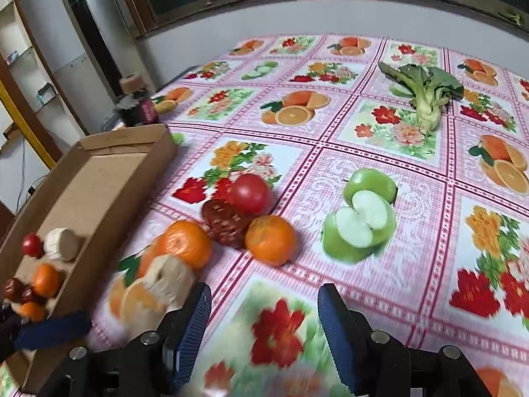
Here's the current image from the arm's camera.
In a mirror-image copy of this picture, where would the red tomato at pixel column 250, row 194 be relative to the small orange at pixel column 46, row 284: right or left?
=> left
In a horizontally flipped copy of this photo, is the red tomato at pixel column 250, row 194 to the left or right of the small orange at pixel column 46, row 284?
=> left
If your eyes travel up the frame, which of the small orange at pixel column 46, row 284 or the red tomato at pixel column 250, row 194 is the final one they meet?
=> the red tomato
